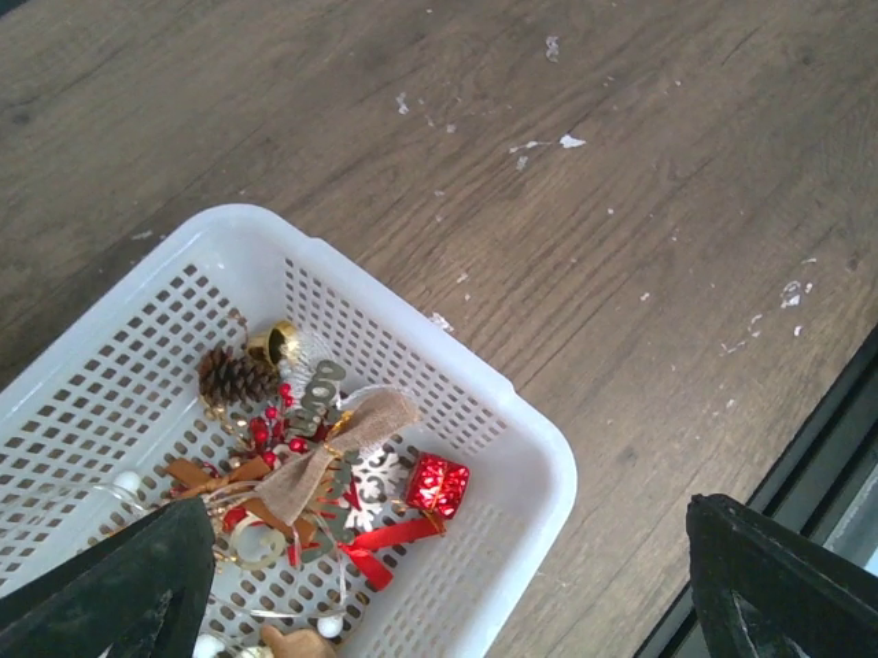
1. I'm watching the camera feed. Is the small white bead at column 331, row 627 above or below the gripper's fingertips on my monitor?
below
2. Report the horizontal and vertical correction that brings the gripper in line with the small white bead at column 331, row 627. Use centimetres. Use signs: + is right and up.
[-7.1, -23.2]
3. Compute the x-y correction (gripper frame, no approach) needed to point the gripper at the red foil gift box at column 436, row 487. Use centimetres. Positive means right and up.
[-0.6, -15.9]
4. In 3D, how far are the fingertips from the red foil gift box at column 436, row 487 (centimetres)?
25.2
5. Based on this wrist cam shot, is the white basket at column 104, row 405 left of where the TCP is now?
yes
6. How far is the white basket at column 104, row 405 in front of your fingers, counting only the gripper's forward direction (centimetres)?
19.2
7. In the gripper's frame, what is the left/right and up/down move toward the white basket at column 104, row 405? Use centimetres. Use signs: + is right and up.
[-19.9, -9.7]
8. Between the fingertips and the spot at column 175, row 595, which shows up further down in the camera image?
the spot at column 175, row 595
